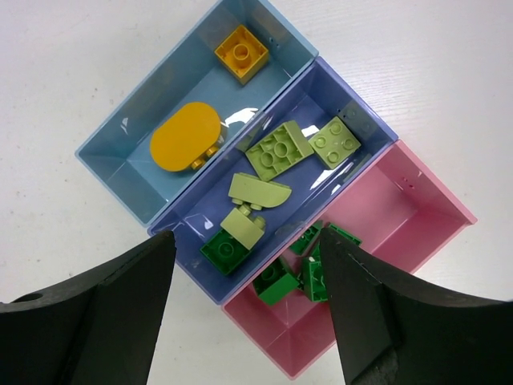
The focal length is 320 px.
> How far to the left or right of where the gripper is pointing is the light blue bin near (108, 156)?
Left: 11.6 cm
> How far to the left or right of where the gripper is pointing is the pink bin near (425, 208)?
Right: 14.2 cm
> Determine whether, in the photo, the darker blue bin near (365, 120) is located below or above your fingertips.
Above
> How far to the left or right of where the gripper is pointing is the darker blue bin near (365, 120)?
Right: 7.9 cm
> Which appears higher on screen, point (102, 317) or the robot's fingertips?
The robot's fingertips
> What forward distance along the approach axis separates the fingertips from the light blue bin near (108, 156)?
10.8 cm
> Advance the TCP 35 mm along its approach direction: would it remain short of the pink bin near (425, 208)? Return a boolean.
True
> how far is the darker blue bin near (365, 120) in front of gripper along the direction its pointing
9.5 cm
